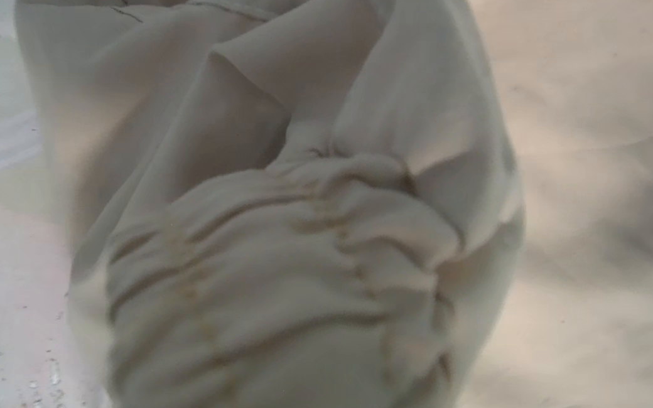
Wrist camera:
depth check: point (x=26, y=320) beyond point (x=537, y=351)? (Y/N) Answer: N
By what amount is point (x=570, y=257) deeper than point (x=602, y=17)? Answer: 43 millimeters
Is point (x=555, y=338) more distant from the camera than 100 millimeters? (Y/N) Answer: Y
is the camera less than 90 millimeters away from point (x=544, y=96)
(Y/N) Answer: N
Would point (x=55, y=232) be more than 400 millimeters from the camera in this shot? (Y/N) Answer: N
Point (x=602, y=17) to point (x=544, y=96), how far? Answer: 35 millimeters
